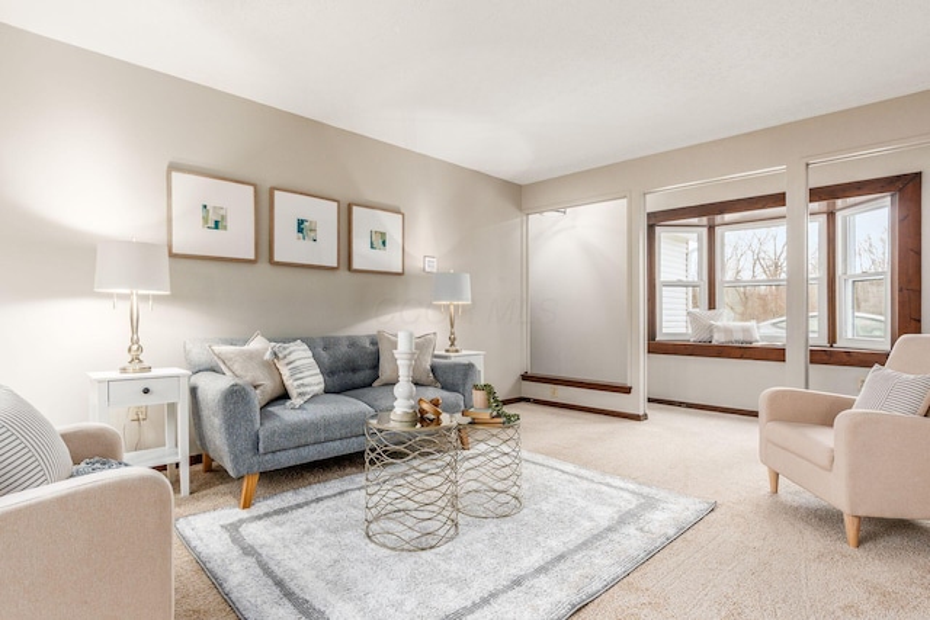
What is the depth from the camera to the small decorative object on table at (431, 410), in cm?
231.6
